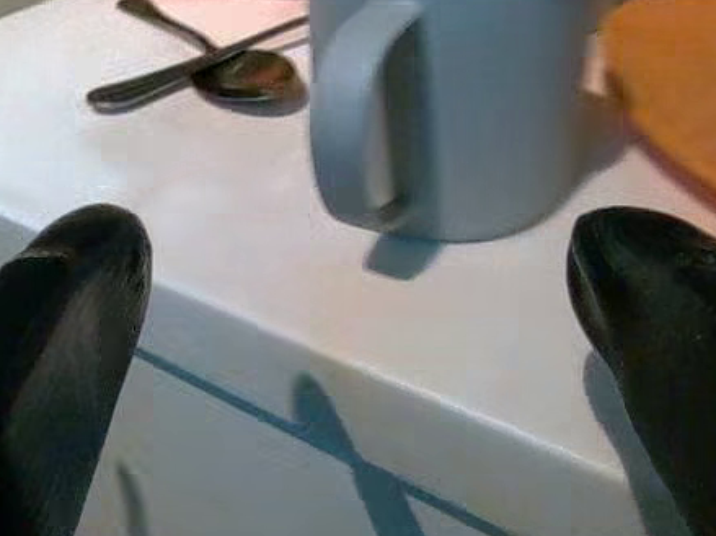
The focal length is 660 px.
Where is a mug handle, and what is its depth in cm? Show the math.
Pixel: (348, 77)
Edge pixels: (353, 223), (370, 2)
Apparent span = sqrt((370 - 353)^2 + (223 - 2)^2) = 222 px
Actual span: about 5.0 cm
Depth = focal length * actual span / apparent span = 660 * 5.0 / 222 = 14.9 cm
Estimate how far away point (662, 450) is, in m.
0.079
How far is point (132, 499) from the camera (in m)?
0.344
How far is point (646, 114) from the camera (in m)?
0.212
